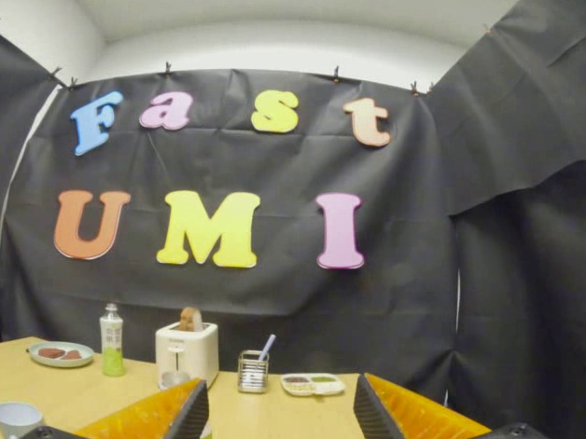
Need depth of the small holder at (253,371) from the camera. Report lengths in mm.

642

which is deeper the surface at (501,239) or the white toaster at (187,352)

surface at (501,239)

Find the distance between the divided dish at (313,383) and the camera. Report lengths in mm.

643

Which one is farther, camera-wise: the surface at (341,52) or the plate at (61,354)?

surface at (341,52)

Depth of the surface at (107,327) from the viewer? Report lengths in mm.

608

